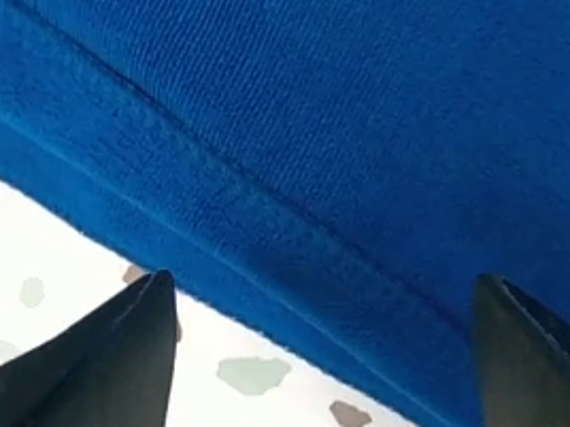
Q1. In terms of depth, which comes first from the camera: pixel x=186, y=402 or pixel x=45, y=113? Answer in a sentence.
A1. For pixel x=186, y=402 versus pixel x=45, y=113, closer to the camera is pixel x=45, y=113.

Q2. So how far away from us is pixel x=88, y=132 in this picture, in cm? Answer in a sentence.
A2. In this image, the depth of pixel x=88, y=132 is roughly 17.7 cm.

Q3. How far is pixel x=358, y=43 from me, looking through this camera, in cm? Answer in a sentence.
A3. Pixel x=358, y=43 is at a depth of 15.3 cm.

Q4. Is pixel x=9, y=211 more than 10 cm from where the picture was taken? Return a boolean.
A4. True

